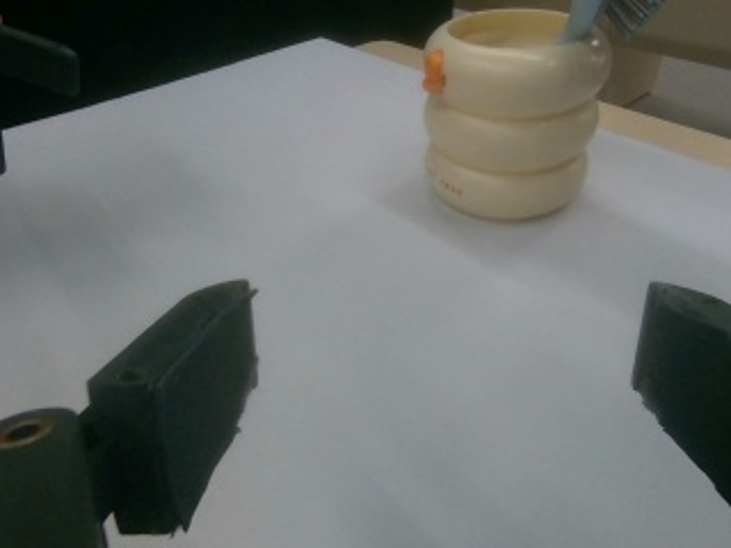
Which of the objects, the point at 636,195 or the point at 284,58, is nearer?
the point at 636,195

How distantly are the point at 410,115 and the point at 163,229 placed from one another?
229 mm

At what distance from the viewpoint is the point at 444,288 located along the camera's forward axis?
0.264 metres

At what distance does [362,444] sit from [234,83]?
442 mm

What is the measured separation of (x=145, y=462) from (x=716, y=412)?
0.086 meters

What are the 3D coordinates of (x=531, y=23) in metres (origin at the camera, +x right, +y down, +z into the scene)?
(0.102, -0.153, 0.296)

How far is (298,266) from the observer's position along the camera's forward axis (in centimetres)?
28.9

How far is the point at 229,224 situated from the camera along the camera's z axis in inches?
12.90

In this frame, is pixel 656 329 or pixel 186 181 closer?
pixel 656 329

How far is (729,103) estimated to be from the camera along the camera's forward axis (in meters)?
1.589

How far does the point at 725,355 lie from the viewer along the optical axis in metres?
0.073

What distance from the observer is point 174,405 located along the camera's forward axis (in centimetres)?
7.0

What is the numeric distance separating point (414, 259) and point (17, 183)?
0.316m

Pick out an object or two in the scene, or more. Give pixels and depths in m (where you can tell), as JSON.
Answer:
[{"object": "holder", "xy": [512, 110], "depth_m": 0.254}, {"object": "brush handle", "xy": [588, 19]}]

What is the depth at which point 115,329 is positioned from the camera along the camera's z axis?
0.263 meters

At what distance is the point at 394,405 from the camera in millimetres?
212

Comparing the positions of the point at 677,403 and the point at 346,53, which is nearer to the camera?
the point at 677,403

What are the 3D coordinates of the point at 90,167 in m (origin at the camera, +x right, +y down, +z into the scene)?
(-0.215, -0.083, 0.403)
